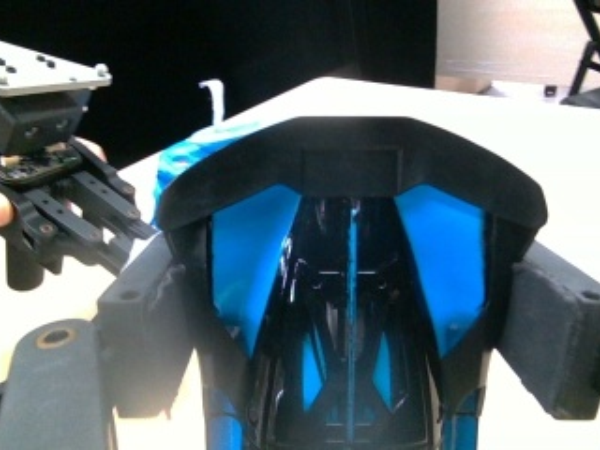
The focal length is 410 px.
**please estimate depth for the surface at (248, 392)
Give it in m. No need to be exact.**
~0.08 meters

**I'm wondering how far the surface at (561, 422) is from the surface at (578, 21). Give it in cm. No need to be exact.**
~181 centimeters

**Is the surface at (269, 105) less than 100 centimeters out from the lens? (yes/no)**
yes

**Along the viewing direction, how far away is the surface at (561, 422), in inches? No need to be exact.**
~7 inches

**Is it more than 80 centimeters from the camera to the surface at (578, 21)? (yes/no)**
yes

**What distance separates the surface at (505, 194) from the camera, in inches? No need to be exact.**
~3 inches

